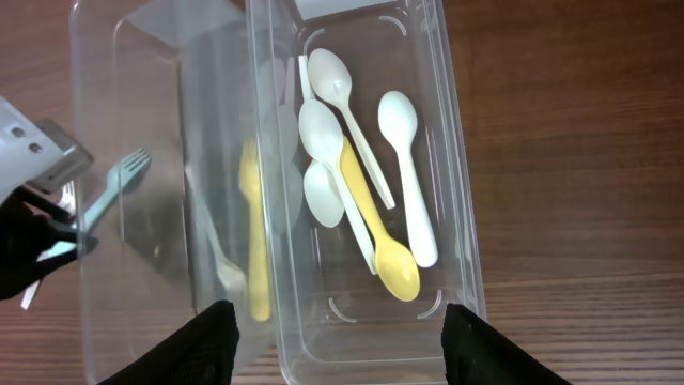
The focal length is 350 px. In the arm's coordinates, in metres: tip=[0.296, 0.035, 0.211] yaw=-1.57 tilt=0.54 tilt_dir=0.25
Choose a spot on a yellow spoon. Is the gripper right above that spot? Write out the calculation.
Yellow spoon: at (373, 231)
Spot straight below the gripper: (376, 253)
Offset right in the image ≈ -0.002 m
Offset up in the image ≈ 0.019 m
Image right, in the arm's axes = (cos(yaw), sin(yaw)) = (cos(-1.57), sin(-1.57)) = (0.001, -1.000)
Image up, in the arm's axes = (-sin(yaw), cos(yaw)) = (1.000, 0.001)
Move = offset right · image right + offset up · image up = -0.002 · (0.001, -1.000) + 0.019 · (1.000, 0.001) = (0.019, 0.002) m
Goal = tip + move = (0.296, 0.035) + (0.019, 0.002) = (0.315, 0.037) m
Distance to move = √(0.019² + 0.002²) = 0.019 m
Lined up (within 0.02 m)? 0.019 < 0.02, so yes
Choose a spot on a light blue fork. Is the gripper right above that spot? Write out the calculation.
Light blue fork: at (112, 183)
Spot straight below the gripper: (376, 253)
Offset right in the image ≈ -0.279 m
Offset up in the image ≈ 0.067 m
Image right, in the arm's axes = (cos(yaw), sin(yaw)) = (cos(-1.57), sin(-1.57)) = (0.001, -1.000)
Image up, in the arm's axes = (-sin(yaw), cos(yaw)) = (1.000, 0.001)
Move = offset right · image right + offset up · image up = -0.279 · (0.001, -1.000) + 0.067 · (1.000, 0.001) = (0.067, 0.279) m
Goal = tip + move = (0.296, 0.035) + (0.067, 0.279) = (0.363, 0.314) m
Distance to move = √(0.067² + 0.279²) = 0.287 m
Lined up (within 0.02 m)? 0.287 ≥ 0.02, so no
